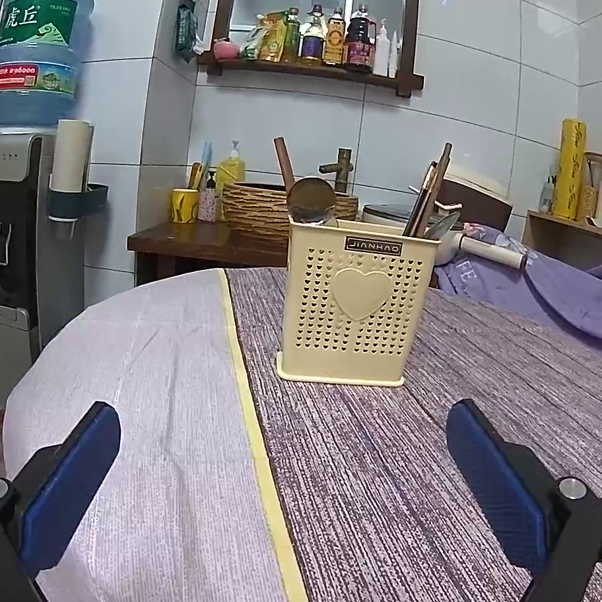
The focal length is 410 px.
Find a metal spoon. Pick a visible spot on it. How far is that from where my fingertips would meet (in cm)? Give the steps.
Where the fingertips would meet: pixel (280, 392), depth ≈ 13.1 cm
Metal spoon: pixel (312, 199), depth ≈ 37.5 cm
Ahead = object depth - fingertip depth = 37.5 - 13.1 = 24.4 cm
Right of the fingertips ≈ 2.9 cm
Down from the fingertips ≈ -11.6 cm
Distance = sqrt(ahead^2 + right^2 + down^2) = sqrt(24.4^2 + 2.9^2 + (-11.6)^2) = 27.2 cm
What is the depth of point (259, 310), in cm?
57.8
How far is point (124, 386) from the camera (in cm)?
34.7
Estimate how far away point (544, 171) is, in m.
1.310
